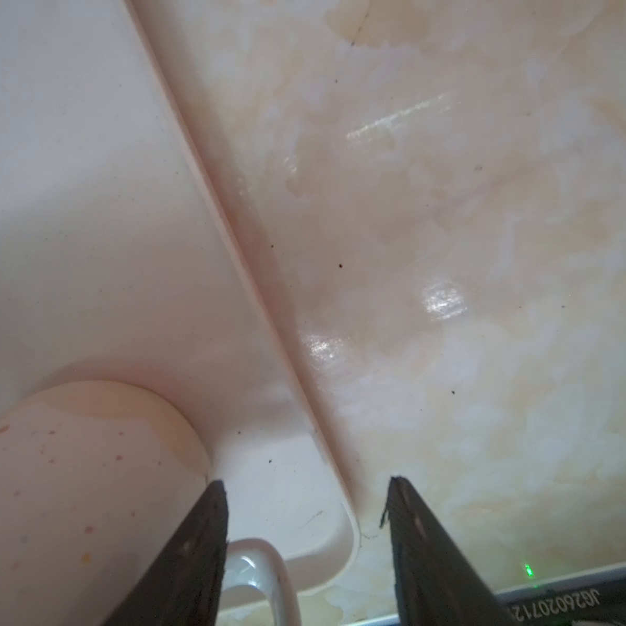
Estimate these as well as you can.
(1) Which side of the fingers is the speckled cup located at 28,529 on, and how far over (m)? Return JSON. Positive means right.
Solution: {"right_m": -0.068}
